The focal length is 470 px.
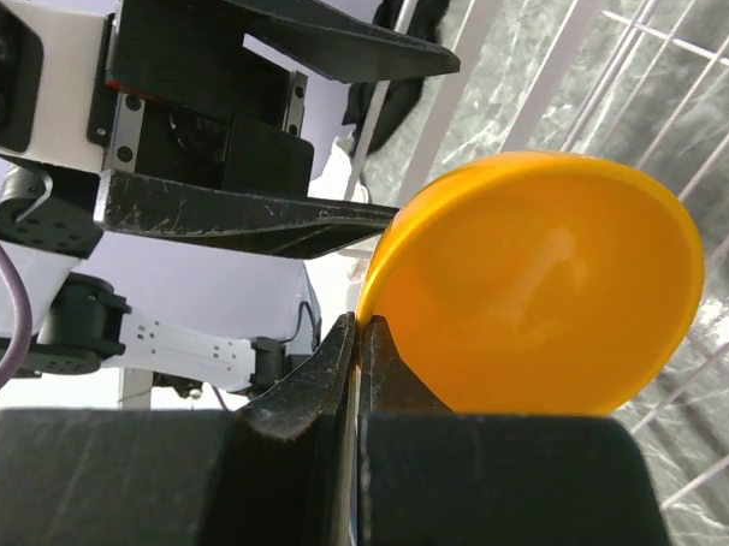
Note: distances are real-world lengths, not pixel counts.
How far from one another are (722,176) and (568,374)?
121 mm

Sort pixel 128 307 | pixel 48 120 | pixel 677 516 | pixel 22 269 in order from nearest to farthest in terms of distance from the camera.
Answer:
1. pixel 48 120
2. pixel 677 516
3. pixel 22 269
4. pixel 128 307

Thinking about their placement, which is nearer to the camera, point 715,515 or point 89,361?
point 715,515

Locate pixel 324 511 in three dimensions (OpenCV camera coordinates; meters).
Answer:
(-0.005, 0.031, 0.062)

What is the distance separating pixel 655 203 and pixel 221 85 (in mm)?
166

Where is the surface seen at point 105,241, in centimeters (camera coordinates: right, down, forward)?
(-45.2, -5.6, 83.5)

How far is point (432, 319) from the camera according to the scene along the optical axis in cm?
18.8

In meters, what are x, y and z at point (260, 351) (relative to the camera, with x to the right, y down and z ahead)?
(-0.149, 0.113, 0.686)

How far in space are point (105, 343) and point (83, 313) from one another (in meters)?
0.037

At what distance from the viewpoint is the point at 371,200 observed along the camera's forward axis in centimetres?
65.1

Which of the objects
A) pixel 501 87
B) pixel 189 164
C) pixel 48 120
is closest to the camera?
pixel 48 120

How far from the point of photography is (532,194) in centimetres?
16.0

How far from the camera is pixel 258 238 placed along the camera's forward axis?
0.191m

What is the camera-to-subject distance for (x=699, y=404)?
211mm

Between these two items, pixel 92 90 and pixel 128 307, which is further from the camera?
pixel 128 307

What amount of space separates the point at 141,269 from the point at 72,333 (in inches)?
17.12

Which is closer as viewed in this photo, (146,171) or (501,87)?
(146,171)

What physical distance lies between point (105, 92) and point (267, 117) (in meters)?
0.067

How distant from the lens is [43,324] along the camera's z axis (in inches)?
18.51

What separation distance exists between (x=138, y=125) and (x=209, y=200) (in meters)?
0.040

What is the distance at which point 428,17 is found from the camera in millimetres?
490

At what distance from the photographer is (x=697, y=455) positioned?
21.0 centimetres

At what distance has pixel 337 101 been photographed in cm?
75.6
